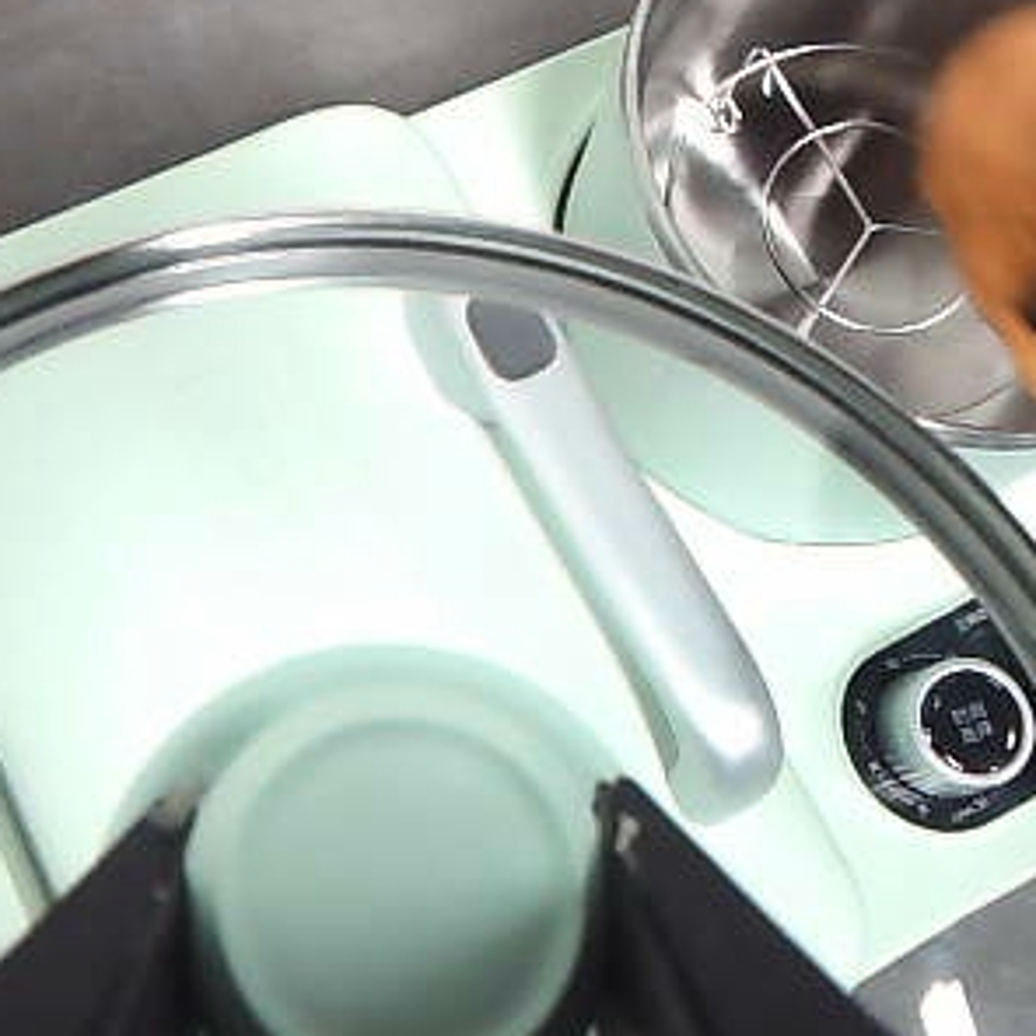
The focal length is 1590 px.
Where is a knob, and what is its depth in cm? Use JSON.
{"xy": [957, 729], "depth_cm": 39.5}
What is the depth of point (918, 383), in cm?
40.1
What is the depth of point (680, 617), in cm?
34.1
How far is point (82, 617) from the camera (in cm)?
36.7
